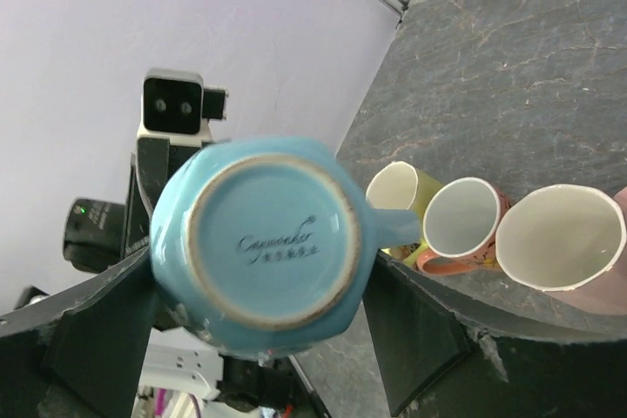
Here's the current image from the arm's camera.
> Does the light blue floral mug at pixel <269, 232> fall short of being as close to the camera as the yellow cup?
no
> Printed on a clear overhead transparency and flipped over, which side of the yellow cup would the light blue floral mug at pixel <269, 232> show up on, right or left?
right
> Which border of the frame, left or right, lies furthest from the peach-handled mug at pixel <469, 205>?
left
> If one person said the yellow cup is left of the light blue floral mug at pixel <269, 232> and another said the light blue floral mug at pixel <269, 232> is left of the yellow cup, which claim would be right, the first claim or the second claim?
the second claim
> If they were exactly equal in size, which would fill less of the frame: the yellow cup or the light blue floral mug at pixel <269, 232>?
the yellow cup
